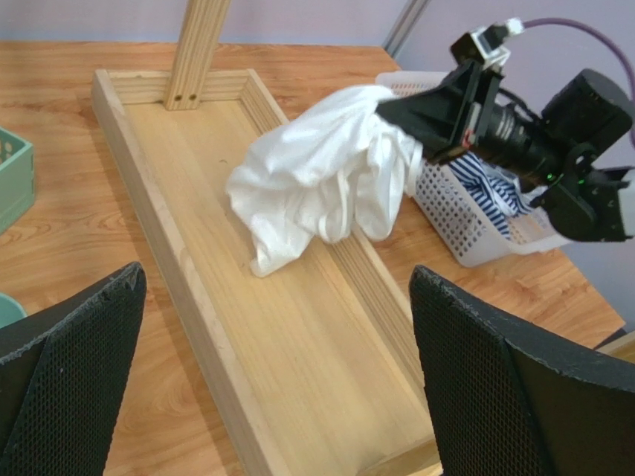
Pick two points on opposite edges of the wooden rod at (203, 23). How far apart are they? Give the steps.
Physical size ≈ 4.7 cm
Endpoints: (184, 19), (221, 28)
Size in the image = sqrt((221 - 184)^2 + (28 - 19)^2) = 38 px
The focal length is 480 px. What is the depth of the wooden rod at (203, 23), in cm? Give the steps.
Depth = focal length * physical size / size in the image = 480 * 4.7 / 38 = 59.4 cm
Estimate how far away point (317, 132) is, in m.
0.474
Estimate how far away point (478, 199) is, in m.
0.720
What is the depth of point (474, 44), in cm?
50.3
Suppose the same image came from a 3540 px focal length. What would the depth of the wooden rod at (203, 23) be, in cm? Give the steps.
Depth = focal length * physical size / size in the image = 3540 * 4.7 / 38 = 437.8 cm
